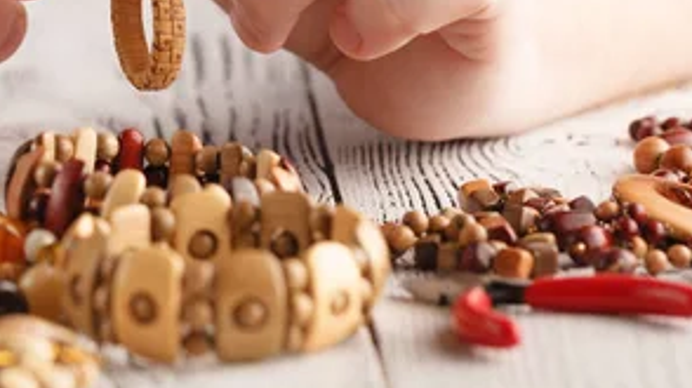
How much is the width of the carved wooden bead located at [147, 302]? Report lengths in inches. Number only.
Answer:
0.6
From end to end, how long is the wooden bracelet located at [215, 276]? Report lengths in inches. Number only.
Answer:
3.2
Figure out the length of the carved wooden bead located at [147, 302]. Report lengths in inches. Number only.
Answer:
1.0
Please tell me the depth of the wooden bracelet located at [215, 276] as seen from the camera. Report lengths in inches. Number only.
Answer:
22.8
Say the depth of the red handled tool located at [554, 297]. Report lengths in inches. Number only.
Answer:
24.0
